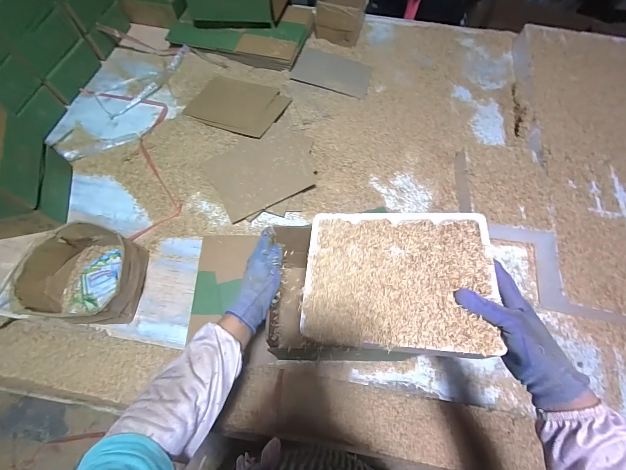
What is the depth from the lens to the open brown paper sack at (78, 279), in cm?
60.5
